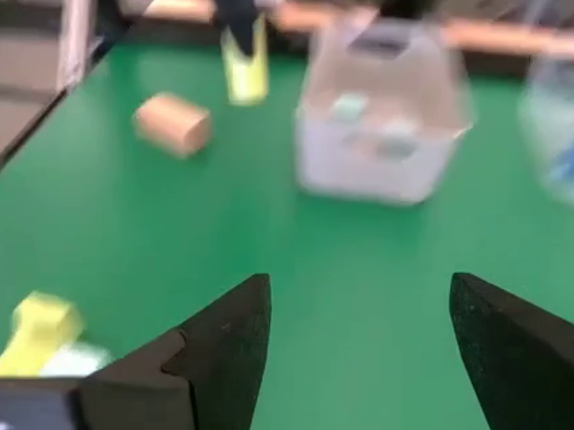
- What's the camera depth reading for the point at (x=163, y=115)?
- about 41.1 centimetres
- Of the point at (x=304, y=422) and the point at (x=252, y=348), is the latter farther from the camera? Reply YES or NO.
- NO
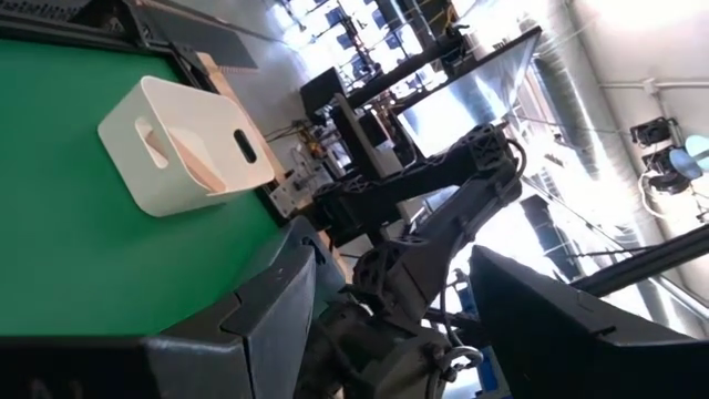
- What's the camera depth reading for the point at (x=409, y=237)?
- about 35.9 centimetres
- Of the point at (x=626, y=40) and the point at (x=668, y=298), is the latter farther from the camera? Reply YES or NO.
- YES
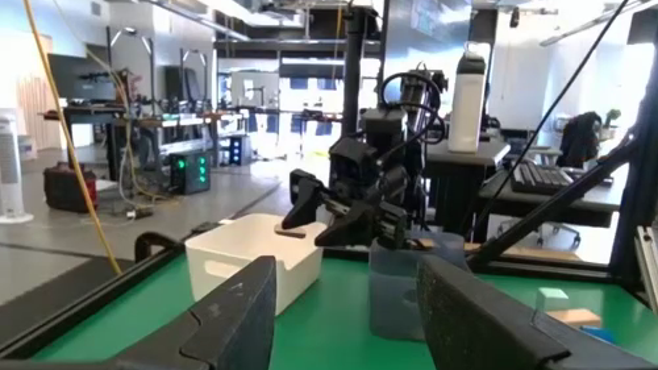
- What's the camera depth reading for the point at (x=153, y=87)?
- about 455.1 centimetres
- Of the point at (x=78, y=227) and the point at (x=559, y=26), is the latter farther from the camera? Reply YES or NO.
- YES
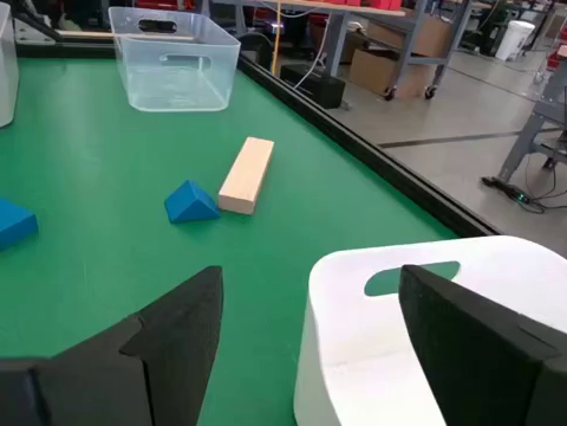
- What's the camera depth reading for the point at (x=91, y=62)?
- about 55.6 centimetres
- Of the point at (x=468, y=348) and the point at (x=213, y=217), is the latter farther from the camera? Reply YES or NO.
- YES
